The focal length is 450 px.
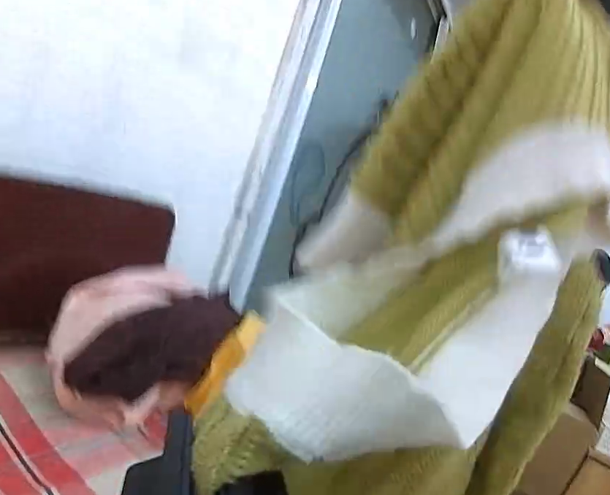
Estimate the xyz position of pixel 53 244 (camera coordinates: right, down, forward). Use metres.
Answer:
(-0.365, -0.015, 0.588)

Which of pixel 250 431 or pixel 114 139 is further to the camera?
pixel 114 139

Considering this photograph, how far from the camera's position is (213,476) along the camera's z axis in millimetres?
81

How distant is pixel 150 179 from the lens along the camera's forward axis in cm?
79.2

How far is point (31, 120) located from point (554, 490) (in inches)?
65.51

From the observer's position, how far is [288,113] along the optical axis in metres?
1.10

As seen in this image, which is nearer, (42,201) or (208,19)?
(42,201)

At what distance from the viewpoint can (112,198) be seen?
2.232 ft

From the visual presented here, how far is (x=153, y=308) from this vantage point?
1.986 feet

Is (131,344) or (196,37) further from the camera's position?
(196,37)

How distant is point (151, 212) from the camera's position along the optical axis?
0.77 meters

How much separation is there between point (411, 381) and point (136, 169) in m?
0.76

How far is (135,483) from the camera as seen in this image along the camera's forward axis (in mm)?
76

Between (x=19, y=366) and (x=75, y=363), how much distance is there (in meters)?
0.14

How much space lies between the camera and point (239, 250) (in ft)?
3.63

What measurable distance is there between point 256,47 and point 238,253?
1.651 ft

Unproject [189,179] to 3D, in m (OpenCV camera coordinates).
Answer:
(-0.228, -0.141, 0.886)

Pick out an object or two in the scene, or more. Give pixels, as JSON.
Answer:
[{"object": "green sweater", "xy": [475, 293]}]
